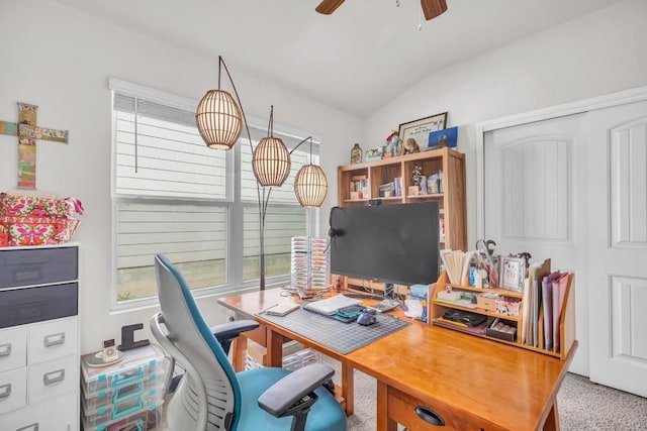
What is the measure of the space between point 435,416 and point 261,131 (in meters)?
2.48

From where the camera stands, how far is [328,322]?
55.7 inches

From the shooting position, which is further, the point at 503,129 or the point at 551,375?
the point at 503,129

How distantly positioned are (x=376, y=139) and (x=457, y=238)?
1.52 meters

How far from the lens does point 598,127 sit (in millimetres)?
2178

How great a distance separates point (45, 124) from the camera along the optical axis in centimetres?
171

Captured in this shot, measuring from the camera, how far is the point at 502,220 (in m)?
2.65

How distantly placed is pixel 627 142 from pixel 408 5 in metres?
1.80

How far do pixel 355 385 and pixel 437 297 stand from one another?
121cm

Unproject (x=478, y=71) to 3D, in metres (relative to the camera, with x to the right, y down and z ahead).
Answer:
(1.42, -1.32, 2.73)

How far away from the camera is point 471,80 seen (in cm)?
278

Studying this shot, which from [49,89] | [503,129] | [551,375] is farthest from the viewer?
[503,129]

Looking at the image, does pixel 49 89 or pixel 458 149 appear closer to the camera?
pixel 49 89

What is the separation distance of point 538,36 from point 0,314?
3865mm

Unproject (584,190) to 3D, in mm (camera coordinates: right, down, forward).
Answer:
(1971, -191, 2258)

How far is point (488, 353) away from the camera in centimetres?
110

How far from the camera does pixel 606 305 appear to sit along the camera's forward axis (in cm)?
215

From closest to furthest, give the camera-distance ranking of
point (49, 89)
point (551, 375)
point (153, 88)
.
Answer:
1. point (551, 375)
2. point (49, 89)
3. point (153, 88)

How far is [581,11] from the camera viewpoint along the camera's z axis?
7.22 ft

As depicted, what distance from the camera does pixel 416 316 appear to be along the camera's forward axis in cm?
146

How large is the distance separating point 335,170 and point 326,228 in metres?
0.67

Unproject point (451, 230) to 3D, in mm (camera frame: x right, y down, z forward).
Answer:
(1105, 131, 2586)

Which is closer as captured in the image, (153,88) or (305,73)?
(153,88)
